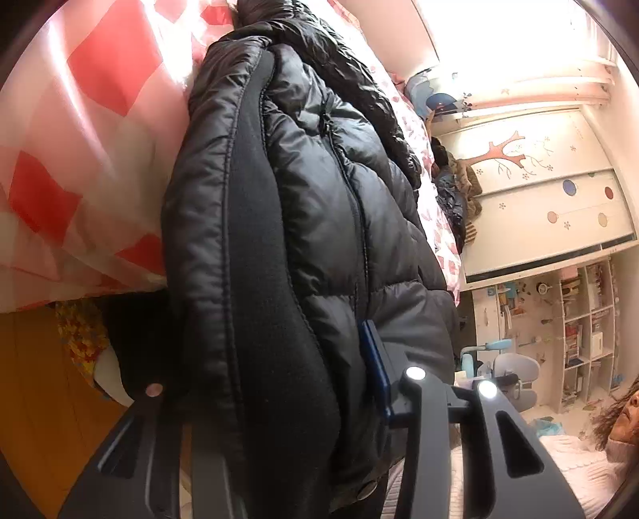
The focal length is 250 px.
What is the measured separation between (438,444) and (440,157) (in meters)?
1.65

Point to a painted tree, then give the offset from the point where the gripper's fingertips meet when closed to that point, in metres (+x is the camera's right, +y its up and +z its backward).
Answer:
[517,159], offset (1.496, 0.844, -1.130)

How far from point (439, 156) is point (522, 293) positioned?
4.419 ft

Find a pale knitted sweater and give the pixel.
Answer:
(575, 471)

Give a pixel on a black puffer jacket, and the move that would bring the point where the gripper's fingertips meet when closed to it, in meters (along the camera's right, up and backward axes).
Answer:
[320,224], offset (0.001, 0.052, 0.035)

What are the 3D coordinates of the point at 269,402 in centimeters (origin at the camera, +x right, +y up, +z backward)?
(-1.4, -3.9, -6.2)

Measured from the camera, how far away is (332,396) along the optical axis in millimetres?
74

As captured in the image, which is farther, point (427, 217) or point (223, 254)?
point (427, 217)

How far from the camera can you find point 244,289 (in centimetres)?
6.7

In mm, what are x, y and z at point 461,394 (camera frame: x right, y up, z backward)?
(51, -46, -69)

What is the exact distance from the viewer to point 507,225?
4.367ft

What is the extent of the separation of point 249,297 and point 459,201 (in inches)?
55.50

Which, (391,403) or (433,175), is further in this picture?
(433,175)

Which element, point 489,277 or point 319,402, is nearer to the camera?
point 319,402

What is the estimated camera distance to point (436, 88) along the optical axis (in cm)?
110.6

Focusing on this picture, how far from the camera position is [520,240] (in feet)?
4.15

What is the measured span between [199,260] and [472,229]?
1807mm

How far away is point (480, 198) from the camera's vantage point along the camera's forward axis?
1.46 meters

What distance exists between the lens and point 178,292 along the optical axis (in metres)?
0.06

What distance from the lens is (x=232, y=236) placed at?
0.07 meters
